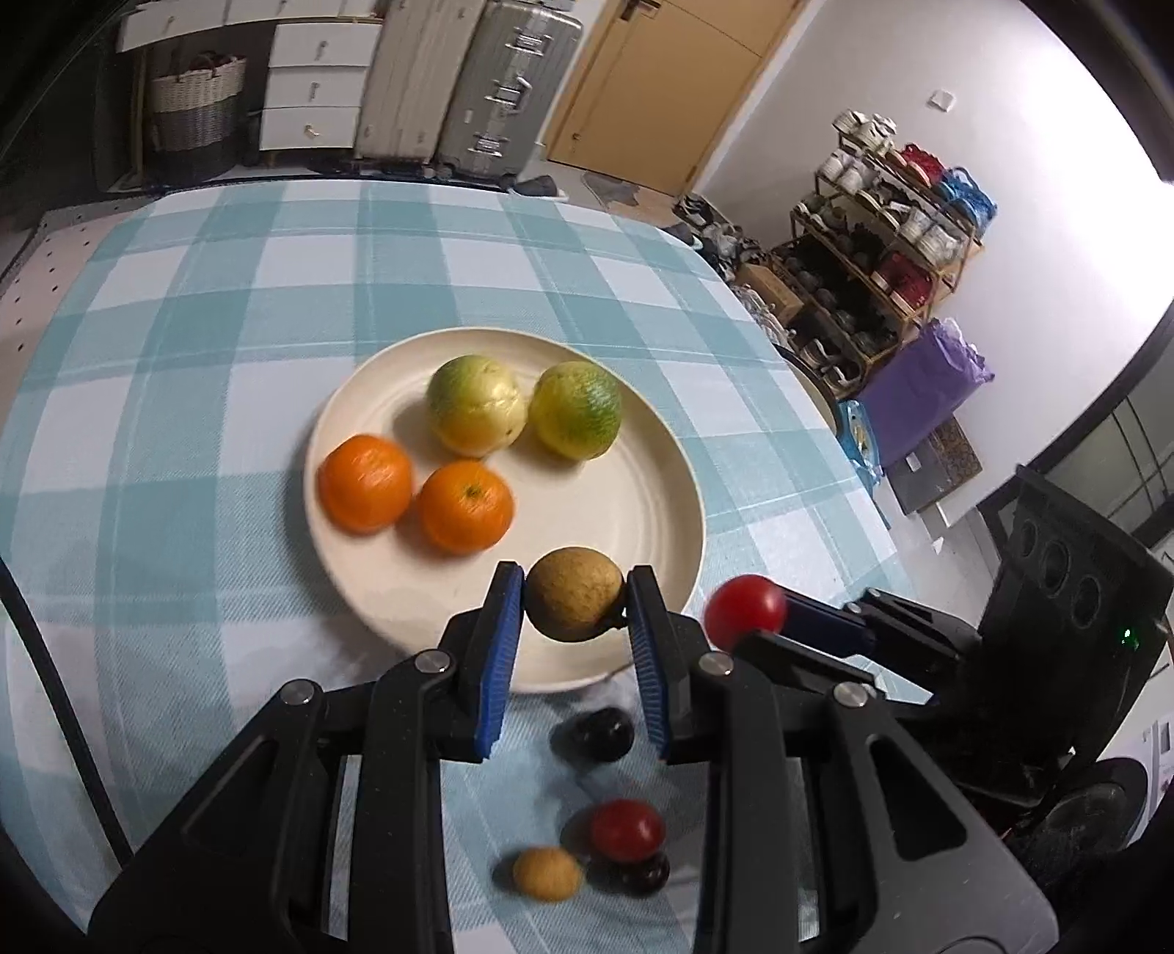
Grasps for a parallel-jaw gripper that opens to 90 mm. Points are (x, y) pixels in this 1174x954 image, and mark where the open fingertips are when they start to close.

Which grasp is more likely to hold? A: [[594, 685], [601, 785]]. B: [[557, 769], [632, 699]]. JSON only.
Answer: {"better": "B", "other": "blocked"}

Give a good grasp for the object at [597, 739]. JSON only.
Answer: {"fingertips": [[559, 764], [631, 706]]}

